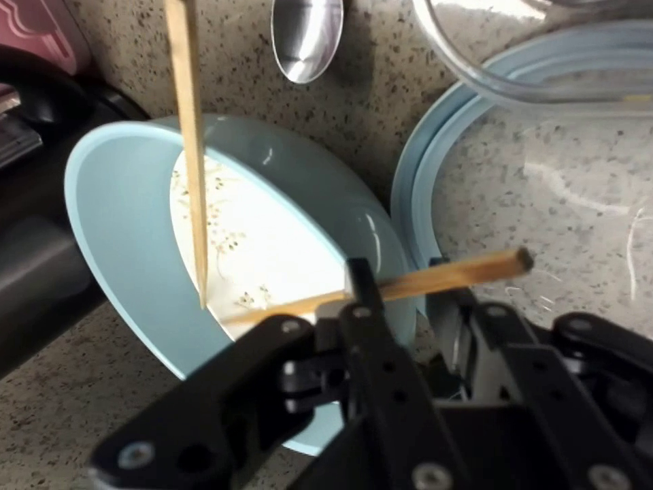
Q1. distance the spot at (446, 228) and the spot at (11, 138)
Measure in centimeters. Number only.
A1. 26.3

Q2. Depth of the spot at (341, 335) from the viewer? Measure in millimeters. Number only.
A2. 120

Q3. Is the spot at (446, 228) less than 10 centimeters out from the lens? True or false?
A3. false

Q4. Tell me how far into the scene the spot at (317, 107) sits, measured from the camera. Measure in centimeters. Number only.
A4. 27.1

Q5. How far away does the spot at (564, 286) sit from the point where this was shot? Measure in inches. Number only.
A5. 10.0

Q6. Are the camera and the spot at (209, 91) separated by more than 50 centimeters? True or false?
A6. false

